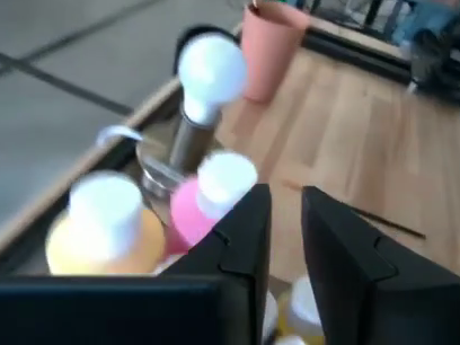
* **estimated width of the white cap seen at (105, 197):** 1 inch.
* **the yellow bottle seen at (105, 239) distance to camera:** 6 inches.
